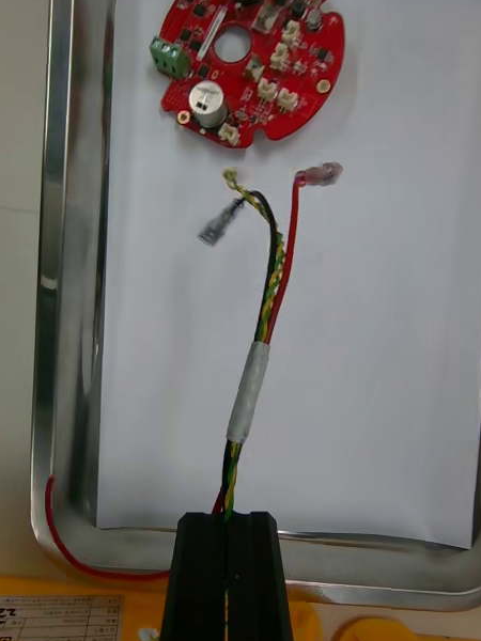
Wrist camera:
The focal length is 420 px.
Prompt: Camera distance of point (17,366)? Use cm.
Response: 23.0 centimetres

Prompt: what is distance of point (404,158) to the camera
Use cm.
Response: 22.0 centimetres

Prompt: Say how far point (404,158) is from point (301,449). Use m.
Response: 0.166 metres

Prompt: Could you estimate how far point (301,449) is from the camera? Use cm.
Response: 23.8 centimetres

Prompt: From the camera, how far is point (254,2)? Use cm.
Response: 20.1 centimetres

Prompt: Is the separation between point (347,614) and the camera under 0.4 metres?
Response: yep

